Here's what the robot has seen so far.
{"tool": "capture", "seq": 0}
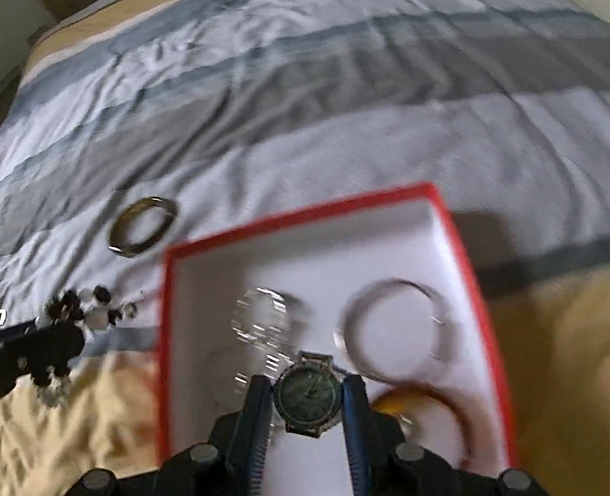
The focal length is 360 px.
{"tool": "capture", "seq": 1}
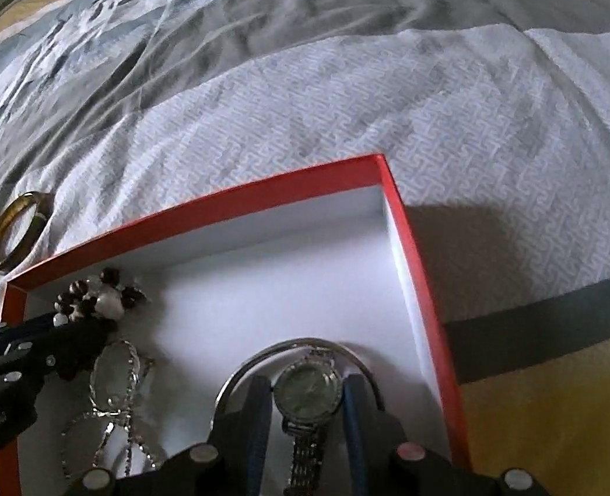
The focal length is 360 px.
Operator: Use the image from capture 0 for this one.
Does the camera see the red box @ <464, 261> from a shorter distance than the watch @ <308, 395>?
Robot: no
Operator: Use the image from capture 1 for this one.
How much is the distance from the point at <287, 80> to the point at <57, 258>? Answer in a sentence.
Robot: My estimate is 15.9cm.
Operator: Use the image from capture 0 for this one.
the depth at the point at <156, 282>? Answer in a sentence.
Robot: It's about 29.6cm away.
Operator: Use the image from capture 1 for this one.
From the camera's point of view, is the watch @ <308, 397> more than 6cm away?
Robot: yes
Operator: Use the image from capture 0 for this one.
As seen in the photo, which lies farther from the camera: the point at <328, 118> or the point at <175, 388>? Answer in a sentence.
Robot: The point at <328, 118> is further away.
